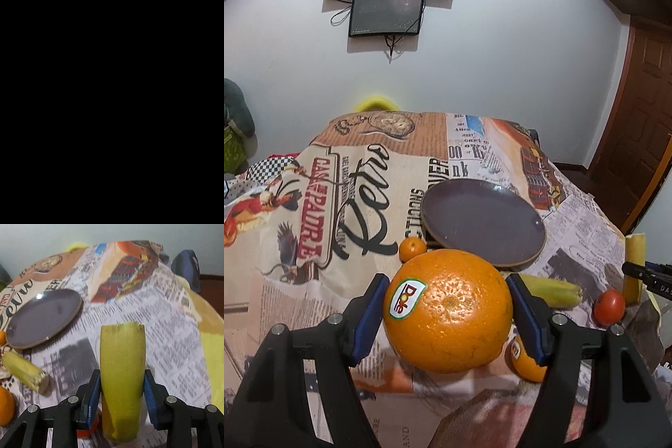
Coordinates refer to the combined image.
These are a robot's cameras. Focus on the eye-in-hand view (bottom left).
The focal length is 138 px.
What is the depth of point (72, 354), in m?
0.206
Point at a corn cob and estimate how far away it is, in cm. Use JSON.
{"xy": [122, 371], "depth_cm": 9.4}
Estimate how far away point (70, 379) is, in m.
0.179
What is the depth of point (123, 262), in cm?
37.6
